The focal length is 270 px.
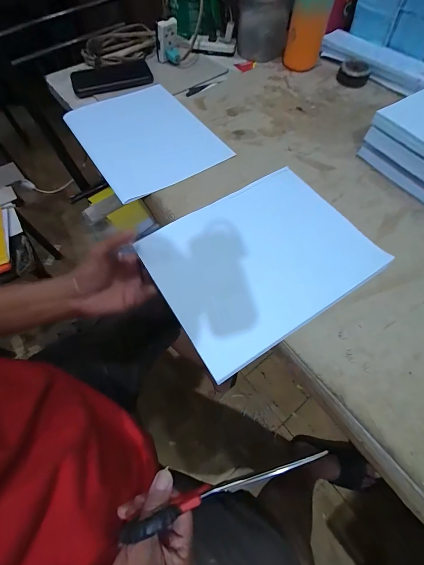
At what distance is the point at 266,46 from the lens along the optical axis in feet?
1.942

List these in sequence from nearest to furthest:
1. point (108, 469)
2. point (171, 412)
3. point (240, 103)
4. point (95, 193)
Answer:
point (108, 469), point (240, 103), point (95, 193), point (171, 412)

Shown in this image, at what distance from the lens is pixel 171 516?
282mm

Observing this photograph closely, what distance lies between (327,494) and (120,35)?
1.344 meters

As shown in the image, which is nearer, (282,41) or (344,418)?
(344,418)

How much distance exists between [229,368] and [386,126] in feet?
1.380

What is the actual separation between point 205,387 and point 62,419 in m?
0.665

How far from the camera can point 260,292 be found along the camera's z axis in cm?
34.3

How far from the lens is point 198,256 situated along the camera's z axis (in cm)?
36.4

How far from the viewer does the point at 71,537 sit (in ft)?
0.900

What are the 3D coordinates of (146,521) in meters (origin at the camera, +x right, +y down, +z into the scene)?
(-0.066, 0.239, 0.272)

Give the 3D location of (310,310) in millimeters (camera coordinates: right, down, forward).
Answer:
(119, 33, 330)

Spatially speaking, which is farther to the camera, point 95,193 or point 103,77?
point 95,193

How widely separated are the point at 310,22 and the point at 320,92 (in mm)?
123

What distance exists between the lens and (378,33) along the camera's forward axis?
55.9 centimetres

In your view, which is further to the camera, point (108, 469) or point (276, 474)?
point (108, 469)

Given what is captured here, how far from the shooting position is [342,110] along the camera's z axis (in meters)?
0.517

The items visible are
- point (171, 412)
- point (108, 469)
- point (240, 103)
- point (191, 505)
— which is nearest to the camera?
point (191, 505)

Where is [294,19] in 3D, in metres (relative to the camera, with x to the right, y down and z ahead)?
(0.157, -0.503, 0.521)

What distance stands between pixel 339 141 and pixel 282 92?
17.1cm

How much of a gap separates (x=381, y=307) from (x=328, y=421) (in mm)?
719

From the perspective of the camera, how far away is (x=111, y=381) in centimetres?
52.2

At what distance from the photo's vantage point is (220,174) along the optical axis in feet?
1.509
